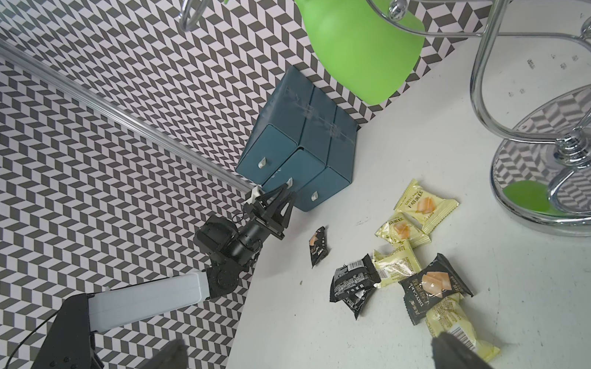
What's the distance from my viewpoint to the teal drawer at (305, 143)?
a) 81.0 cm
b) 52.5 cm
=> b
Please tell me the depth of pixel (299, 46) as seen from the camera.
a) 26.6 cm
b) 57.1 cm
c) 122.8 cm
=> b
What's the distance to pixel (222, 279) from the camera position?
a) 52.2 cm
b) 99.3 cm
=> a
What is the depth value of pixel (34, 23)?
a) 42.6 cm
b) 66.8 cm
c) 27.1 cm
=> b
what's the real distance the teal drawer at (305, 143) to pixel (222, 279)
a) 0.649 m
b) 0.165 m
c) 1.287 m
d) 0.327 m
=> d
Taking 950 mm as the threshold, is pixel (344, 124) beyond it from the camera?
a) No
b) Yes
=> a
